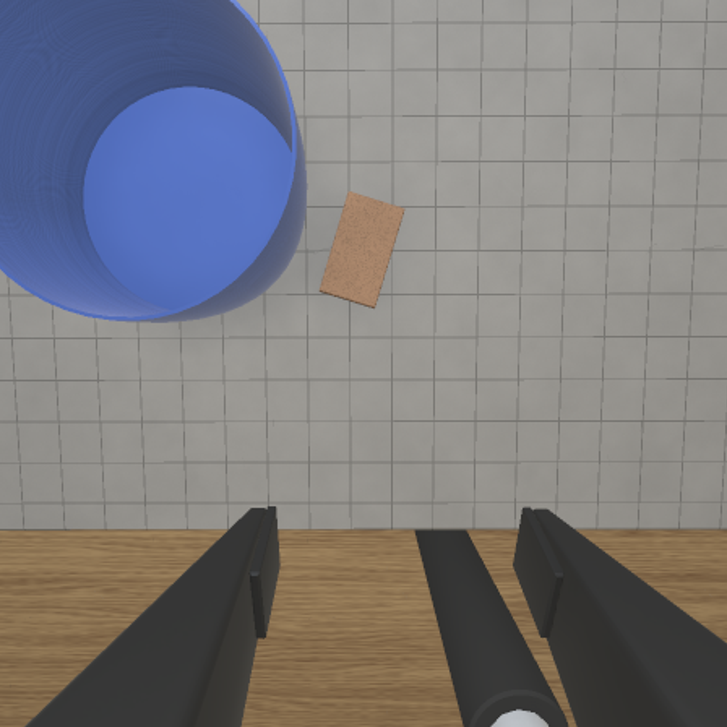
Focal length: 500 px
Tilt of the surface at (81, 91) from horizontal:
83°
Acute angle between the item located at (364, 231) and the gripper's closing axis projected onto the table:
74°
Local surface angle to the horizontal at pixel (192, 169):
0°
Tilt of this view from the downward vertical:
2°
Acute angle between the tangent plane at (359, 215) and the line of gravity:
90°
